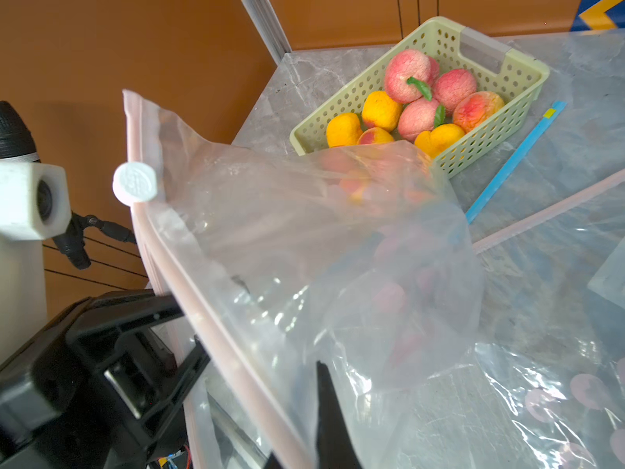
If you measured from the camera, how much farther would point (32, 296) be than point (327, 447)?
6.3 centimetres
Which is further into the scene, point (4, 136) or the round white slider near (135, 181)?
point (4, 136)
Less than 20 centimetres between the lens and point (455, 375)? Yes or no?
no
I need the actual distance from point (4, 136) to the round white slider near (135, 181), not the on-screen one.
38.6 centimetres
How far away does point (105, 47) sit from the point where this was shot?
45.0 centimetres
What's the depth of point (137, 431) in this frame?
12.3 centimetres
Distance of point (130, 402) from camera < 17 centimetres? Yes or no?
yes
